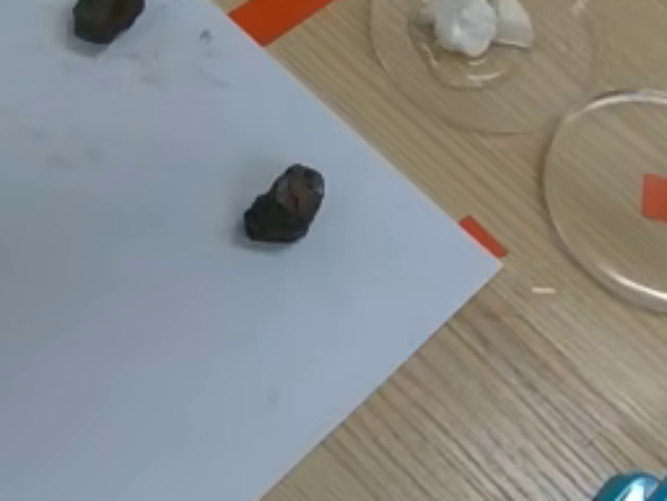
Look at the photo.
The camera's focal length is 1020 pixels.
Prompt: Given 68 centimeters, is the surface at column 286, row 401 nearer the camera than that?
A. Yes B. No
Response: A

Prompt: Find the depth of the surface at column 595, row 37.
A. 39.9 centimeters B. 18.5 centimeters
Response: A

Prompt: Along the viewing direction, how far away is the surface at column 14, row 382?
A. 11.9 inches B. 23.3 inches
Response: A

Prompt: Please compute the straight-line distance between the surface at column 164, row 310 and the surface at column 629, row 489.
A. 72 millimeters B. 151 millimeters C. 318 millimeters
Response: B

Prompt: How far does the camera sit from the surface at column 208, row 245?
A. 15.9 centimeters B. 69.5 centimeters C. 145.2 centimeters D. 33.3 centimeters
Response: D

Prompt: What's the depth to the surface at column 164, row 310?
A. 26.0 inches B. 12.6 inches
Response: B

